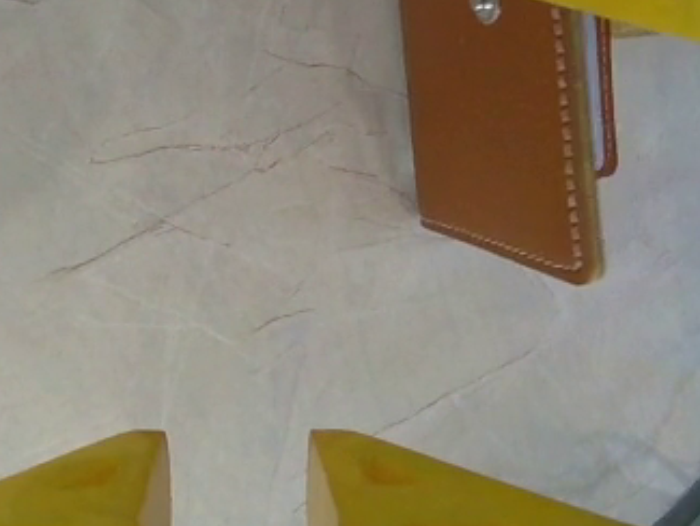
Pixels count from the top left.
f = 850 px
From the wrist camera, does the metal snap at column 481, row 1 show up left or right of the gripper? right
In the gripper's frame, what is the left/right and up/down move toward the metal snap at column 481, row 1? 53 mm right and 23 mm up
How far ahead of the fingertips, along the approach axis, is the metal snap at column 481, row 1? roughly 107 mm
